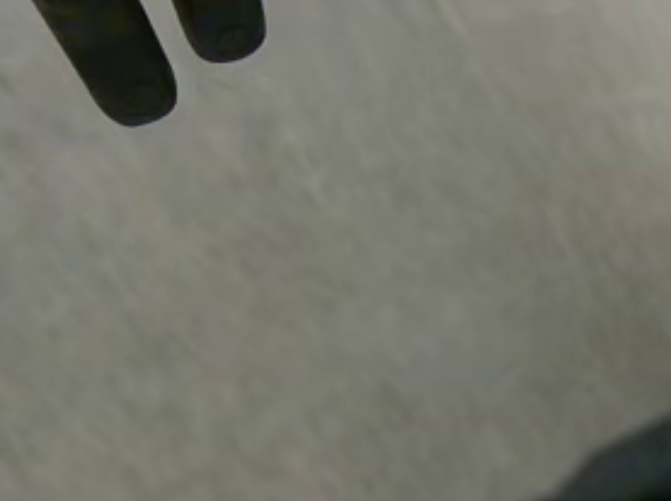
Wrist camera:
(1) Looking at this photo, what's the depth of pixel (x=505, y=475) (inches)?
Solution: 41.2 in.
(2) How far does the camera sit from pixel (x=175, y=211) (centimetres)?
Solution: 89.6 cm.
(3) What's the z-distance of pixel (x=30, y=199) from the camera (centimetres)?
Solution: 80.6 cm.
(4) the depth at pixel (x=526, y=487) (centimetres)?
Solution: 106.4 cm.
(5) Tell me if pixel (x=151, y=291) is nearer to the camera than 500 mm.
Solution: No.
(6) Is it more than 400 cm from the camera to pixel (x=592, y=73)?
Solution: No.
